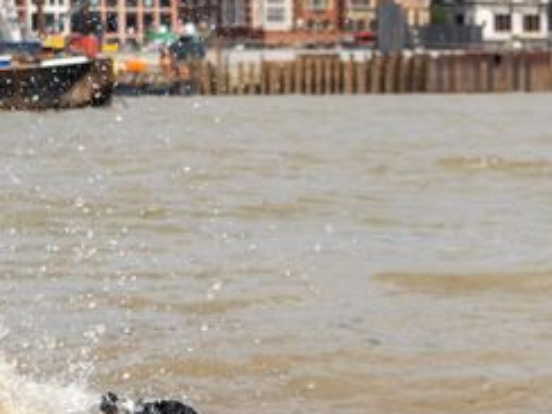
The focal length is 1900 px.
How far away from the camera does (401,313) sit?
1337 cm

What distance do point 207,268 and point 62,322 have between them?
3.32 meters

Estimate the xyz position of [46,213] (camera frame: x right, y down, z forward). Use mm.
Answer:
(-2599, 78, 21923)

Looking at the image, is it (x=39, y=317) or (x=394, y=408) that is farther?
(x=39, y=317)

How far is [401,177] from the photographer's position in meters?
28.7

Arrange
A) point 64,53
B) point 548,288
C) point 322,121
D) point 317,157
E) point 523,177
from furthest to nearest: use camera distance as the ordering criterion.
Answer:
point 64,53 > point 322,121 > point 317,157 > point 523,177 > point 548,288

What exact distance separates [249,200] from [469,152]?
13.1m

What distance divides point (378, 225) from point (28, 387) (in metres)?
13.4

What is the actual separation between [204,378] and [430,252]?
22.1 ft

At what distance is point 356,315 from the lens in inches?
522

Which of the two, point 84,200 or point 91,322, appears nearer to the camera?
point 91,322

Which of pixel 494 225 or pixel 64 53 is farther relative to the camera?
pixel 64 53

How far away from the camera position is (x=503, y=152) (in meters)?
36.7

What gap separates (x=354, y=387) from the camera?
418 inches

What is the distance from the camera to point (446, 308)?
13580mm

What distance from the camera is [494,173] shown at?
1182 inches

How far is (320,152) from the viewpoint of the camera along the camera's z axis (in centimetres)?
3661

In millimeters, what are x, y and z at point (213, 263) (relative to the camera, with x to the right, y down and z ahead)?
(-537, 493, 16640)

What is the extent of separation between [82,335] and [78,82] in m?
57.8

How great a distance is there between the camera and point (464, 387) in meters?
10.6

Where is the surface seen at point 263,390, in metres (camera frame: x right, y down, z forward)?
(-0.07, 1.02, 10.58)

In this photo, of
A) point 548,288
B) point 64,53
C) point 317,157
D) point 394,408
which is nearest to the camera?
point 394,408

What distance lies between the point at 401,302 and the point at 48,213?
8.71 metres
